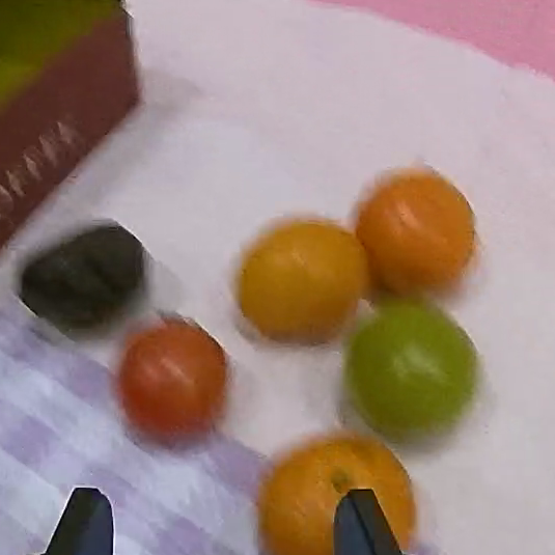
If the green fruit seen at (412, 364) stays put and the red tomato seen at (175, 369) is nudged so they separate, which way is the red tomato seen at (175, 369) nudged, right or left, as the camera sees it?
Left.

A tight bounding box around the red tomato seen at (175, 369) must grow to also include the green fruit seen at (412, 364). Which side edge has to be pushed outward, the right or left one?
Right.

